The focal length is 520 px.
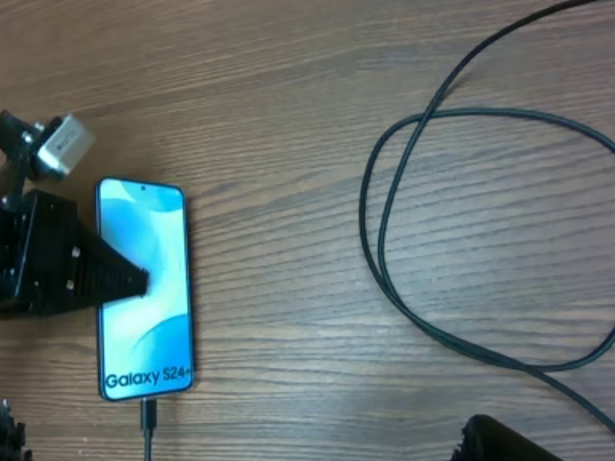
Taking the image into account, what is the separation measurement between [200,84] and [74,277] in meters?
0.224

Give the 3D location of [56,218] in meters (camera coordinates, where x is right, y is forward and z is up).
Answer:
(-0.146, 0.289, 0.007)

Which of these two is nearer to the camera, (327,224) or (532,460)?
(532,460)

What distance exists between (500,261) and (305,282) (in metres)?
0.142

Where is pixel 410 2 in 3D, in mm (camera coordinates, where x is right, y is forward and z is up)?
(83, 445, 187)

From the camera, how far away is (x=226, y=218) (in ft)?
1.401

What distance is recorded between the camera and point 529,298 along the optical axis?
0.382 meters

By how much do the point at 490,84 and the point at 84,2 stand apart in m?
0.387

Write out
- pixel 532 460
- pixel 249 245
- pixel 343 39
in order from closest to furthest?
pixel 532 460
pixel 249 245
pixel 343 39

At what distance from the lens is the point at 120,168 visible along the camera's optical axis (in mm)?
452

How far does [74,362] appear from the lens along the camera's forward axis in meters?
0.418

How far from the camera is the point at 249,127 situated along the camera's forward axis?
442mm

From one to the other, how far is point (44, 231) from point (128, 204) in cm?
9.4

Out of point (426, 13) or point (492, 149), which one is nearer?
point (492, 149)

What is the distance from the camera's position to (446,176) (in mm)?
409

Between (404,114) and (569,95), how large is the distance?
0.386 ft

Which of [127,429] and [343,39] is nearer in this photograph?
[127,429]

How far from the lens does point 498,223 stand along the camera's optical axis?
396mm

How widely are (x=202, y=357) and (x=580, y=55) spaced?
36.7 cm

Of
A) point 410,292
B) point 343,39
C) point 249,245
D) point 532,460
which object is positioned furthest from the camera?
point 343,39

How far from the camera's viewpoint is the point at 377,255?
40.2cm

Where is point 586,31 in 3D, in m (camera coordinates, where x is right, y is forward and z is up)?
(0.207, 0.418, 0.149)

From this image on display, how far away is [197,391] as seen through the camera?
399mm
